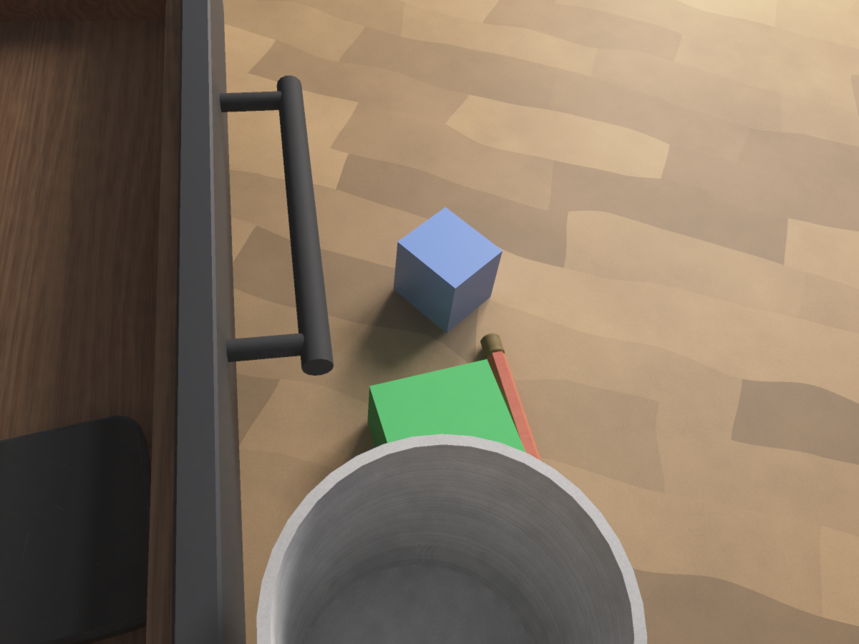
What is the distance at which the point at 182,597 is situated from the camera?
19.6 cm

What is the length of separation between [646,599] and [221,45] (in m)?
0.31

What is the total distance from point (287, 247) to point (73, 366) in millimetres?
109

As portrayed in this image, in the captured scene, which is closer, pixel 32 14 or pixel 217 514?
pixel 217 514

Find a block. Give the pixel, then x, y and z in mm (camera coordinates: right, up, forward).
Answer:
(446, 269), at (7, 22, 328)

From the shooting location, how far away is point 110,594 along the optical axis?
247 millimetres

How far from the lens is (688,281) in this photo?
1.244 ft

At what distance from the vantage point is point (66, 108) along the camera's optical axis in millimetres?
378

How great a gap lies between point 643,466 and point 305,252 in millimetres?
159

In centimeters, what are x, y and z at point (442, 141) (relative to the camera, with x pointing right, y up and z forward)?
(0.7, 9.5, 41.9)

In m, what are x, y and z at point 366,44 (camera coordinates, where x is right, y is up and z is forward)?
(-0.036, 0.160, 0.459)

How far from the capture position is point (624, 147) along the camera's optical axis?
1.408 ft

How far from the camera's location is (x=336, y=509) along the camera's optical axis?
21.1cm

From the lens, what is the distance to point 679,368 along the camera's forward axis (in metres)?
0.35

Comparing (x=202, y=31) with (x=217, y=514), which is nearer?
(x=217, y=514)

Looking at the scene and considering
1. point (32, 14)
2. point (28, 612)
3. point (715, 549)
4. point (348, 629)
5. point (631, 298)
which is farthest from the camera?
point (32, 14)

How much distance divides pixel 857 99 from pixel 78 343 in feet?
1.46

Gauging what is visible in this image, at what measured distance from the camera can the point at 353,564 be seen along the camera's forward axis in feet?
0.86
